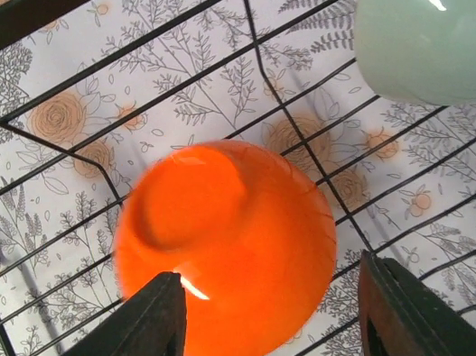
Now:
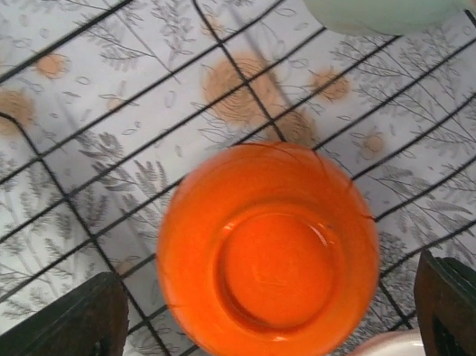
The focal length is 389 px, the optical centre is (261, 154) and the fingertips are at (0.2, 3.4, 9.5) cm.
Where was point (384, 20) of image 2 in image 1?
[434, 91]
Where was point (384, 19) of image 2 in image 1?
[434, 90]
